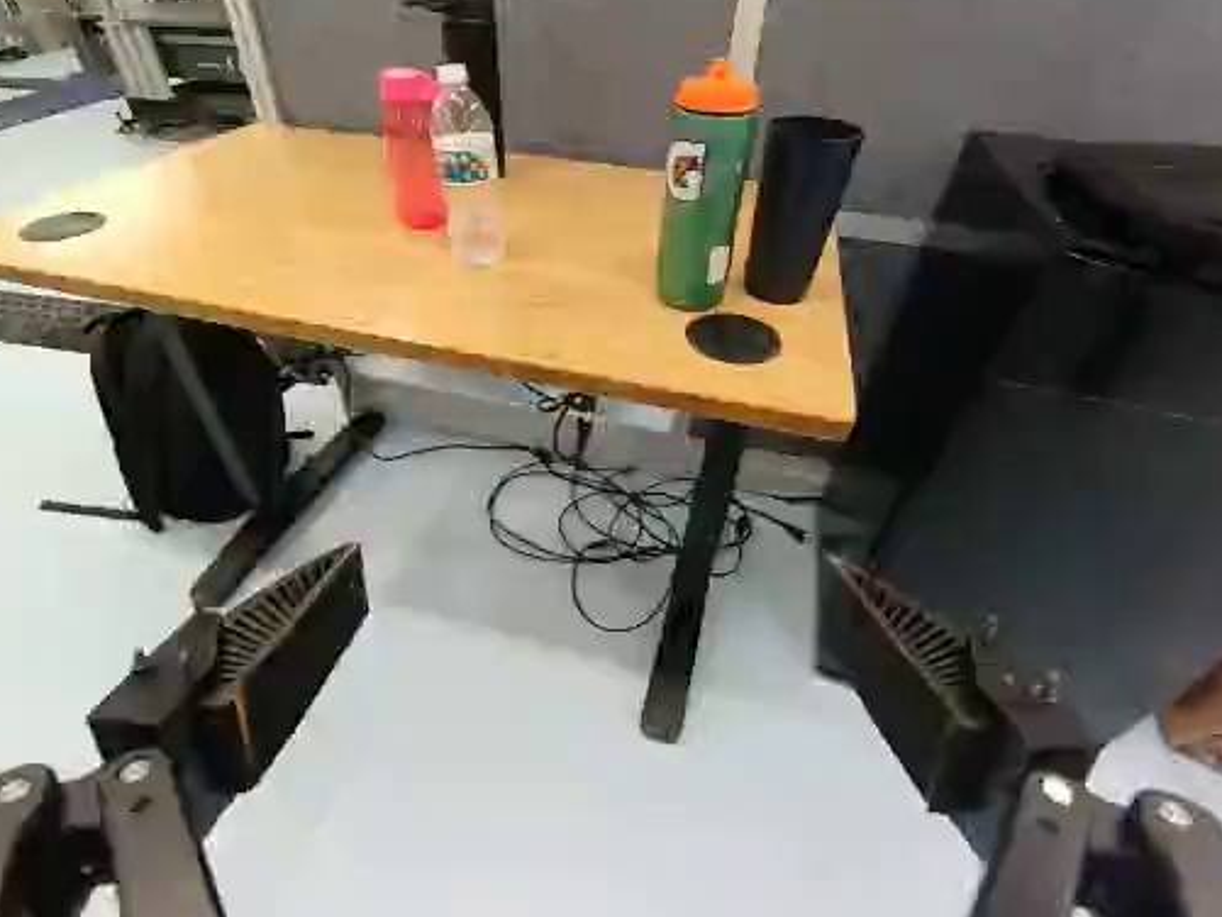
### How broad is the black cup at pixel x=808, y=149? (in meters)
0.077 meters

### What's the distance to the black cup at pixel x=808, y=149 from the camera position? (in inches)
19.6 inches

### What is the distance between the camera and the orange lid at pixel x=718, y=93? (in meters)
0.474 meters

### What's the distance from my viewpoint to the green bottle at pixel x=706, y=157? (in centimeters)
49.9 centimeters

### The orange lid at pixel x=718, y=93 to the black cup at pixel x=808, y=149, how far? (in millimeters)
93 millimeters

